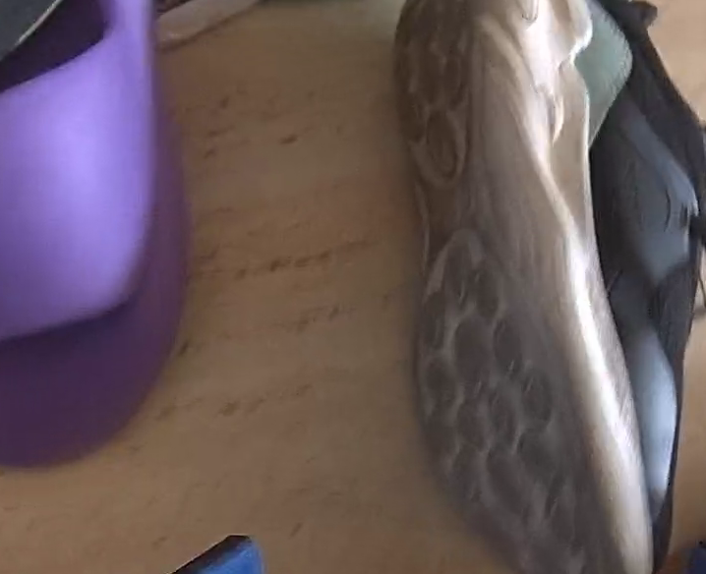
**Question:** Depth check: is pixel [270, 566] in front of the purple slide seen at [37, 214] from the camera's point of view?
**Answer:** No.

**Question:** Can you tell how far pixel [322, 276] is from the camera? Answer in a sentence.
**Answer:** Its depth is about 0.255 metres.

**Question:** How long would a straight line from the purple slide seen at [37, 214] to pixel [87, 567] be? Tell me briefly.
**Answer:** Approximately 0.124 metres.

**Question:** Pixel [358, 103] closer than 0.6 metres to the lens?
**Answer:** Yes.

**Question:** In this picture, how far from the camera is pixel [87, 567]? Tell me briefly.
**Answer:** About 0.231 metres from the camera.

**Question:** Determine the distance from pixel [205, 223] to pixel [270, 566]. Tell me briefly.
**Answer:** roughly 0.120 metres

**Question:** I want to know how far pixel [234, 211] is from the camera. Tell me briefly.
**Answer:** Maybe 0.256 metres.

**Question:** What distance is pixel [191, 401] from the camera at? Tell me briefly.
**Answer:** Close to 0.244 metres.

